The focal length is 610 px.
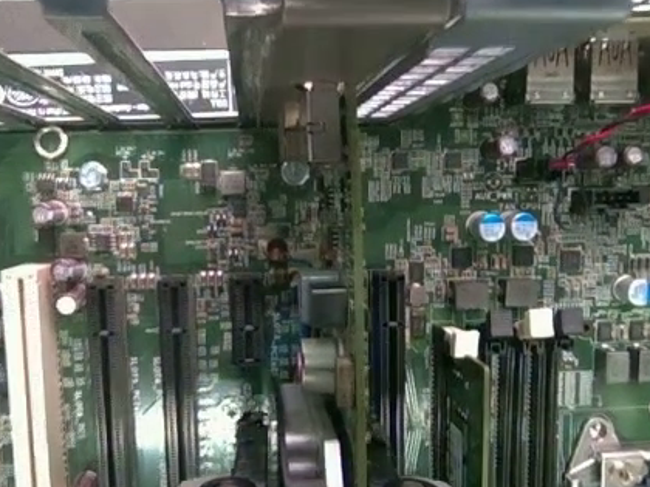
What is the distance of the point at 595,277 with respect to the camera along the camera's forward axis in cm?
19.0

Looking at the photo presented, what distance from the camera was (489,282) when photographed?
7.32 inches

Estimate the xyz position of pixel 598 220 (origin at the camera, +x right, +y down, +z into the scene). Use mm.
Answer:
(82, -7, 189)

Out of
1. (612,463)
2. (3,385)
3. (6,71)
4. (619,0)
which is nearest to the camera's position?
(619,0)

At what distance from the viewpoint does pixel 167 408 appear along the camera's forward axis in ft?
0.58

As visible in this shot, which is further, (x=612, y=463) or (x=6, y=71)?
(x=612, y=463)

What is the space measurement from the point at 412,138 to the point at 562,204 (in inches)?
1.95

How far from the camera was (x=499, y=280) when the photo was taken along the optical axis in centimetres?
18.6

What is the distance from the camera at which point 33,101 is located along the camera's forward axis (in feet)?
0.41

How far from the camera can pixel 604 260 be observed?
0.623 feet

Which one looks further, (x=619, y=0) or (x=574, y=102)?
(x=574, y=102)

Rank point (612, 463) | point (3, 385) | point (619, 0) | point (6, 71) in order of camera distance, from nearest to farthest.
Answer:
1. point (619, 0)
2. point (6, 71)
3. point (3, 385)
4. point (612, 463)

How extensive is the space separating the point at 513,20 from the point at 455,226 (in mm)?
114

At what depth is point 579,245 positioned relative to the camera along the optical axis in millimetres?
189

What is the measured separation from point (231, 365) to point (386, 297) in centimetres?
5.0

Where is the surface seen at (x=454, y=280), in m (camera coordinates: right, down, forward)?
(0.038, 0.011, 0.184)

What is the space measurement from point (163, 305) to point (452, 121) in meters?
0.10

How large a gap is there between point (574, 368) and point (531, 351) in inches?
0.69

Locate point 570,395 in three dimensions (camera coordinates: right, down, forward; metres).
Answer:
(0.075, 0.047, 0.192)

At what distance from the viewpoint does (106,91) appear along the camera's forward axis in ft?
0.39

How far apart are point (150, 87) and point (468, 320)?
4.57 inches

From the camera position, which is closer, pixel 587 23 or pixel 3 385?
pixel 587 23

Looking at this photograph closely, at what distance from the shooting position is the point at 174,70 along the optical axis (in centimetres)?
10.4
